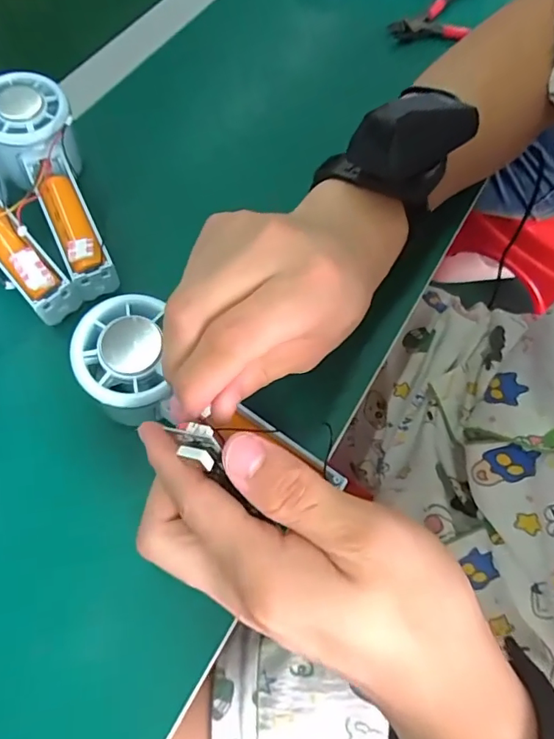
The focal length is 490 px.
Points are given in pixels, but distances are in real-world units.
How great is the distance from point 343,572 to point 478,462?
0.238 meters

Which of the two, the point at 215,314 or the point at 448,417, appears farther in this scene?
the point at 448,417

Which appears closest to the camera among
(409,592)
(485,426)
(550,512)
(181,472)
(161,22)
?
(409,592)

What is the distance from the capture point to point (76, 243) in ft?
0.925

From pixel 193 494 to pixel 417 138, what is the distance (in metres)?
0.187

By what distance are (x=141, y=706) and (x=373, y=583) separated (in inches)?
6.59

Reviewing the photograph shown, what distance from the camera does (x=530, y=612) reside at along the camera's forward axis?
35.3cm

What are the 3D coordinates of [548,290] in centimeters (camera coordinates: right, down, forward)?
(42.8, -12.9, 80.4)

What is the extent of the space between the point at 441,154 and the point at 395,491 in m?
0.278

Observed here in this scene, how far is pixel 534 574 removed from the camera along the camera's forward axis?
14.19 inches

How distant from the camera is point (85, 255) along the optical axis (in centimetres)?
28.2

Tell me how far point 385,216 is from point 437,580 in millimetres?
170

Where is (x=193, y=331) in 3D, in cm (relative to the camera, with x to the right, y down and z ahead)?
(-3.3, -1.5, 18.5)

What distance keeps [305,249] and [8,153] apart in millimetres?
225

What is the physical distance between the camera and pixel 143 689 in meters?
0.260

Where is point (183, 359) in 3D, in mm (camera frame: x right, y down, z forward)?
(-38, -5, 191)

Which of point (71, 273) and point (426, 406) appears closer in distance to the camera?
point (71, 273)

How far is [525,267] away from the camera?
2.637 ft

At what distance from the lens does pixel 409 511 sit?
0.410m

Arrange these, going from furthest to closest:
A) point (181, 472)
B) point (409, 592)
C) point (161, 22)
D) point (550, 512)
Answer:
point (161, 22), point (550, 512), point (181, 472), point (409, 592)

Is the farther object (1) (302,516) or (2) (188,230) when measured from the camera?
(2) (188,230)

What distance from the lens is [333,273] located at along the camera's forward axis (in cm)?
19.1

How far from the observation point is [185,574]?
0.198 metres
